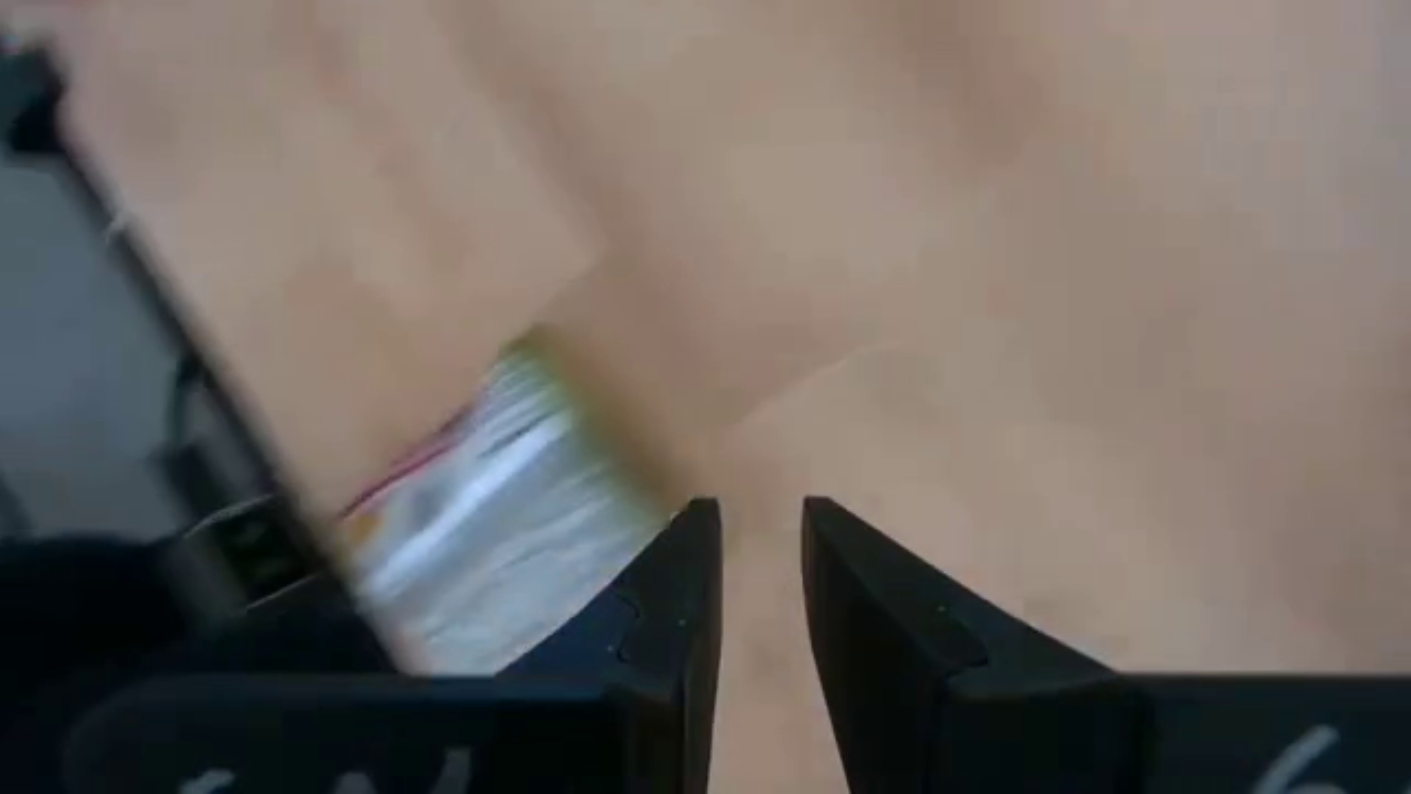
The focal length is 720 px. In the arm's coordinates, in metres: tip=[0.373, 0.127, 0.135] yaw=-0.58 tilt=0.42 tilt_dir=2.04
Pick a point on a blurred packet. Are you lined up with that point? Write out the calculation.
Blurred packet: pixel (475, 519)
Spot straight below the gripper: (883, 397)
Gap right in the image ~ -0.126 m
Gap up in the image ~ -0.042 m
Image right, in the arm's axes = (cos(yaw), sin(yaw)) = (cos(-0.58), sin(-0.58)) = (0.836, -0.548)
Image up, in the arm's axes = (-sin(yaw), cos(yaw)) = (0.548, 0.836)
Move = gap right * image right + gap up * image up = -0.126 * (0.836, -0.548) + (-0.042) * (0.548, 0.836) = (-0.128, 0.034) m
Target = tip + move = (0.373, 0.127) + (-0.128, 0.034) = (0.245, 0.161) m
Length of the move = sqrt((-0.128)**2 + 0.034**2) = 0.132 m
Lined up (within 0.02 m)? 0.132 >= 0.02, so no
